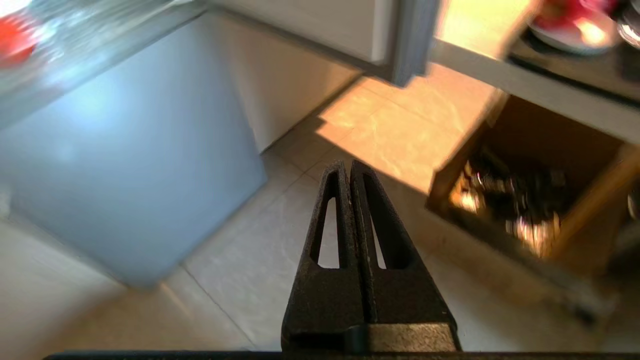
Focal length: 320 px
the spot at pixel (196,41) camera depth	81 centimetres
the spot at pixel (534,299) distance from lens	100 centimetres
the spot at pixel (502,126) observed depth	119 centimetres
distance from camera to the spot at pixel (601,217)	91 centimetres
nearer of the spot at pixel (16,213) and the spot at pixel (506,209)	the spot at pixel (16,213)
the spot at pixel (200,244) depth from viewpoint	124 centimetres
